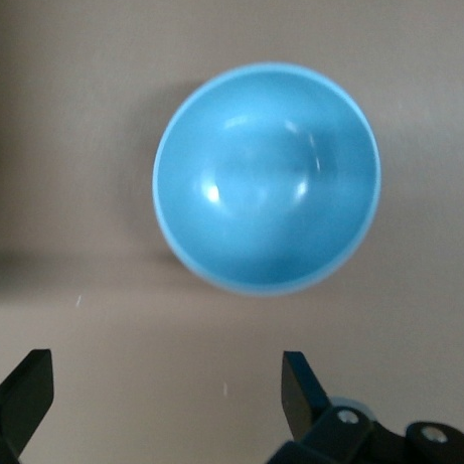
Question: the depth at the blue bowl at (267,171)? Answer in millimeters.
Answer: about 261 mm

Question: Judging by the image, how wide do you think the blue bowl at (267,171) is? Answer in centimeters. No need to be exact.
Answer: about 14 cm

